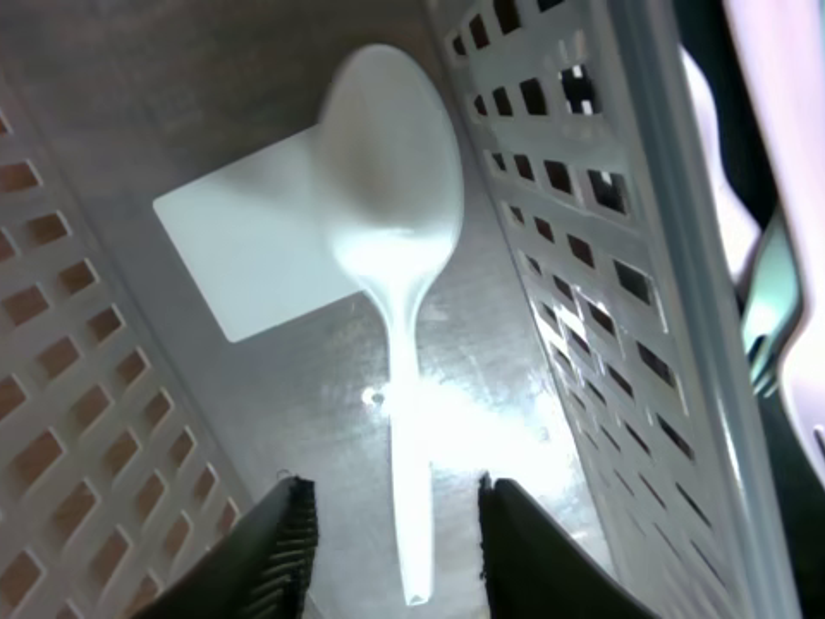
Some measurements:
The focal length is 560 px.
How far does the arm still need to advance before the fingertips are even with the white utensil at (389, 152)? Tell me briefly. Approximately 3.0 inches.
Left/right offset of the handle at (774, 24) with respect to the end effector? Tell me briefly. Approximately 3.5 inches to the right.
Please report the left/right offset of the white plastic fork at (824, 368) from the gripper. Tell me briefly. Should be 4.8 inches to the right.
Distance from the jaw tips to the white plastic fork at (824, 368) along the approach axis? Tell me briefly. Approximately 2.4 inches.
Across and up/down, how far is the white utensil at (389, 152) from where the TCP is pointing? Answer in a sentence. Translate 0.0 inches to the right and 1.8 inches up.
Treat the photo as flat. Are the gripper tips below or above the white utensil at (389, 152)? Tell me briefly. In the photo, the gripper tips are below the white utensil at (389, 152).
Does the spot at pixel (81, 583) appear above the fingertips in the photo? No.
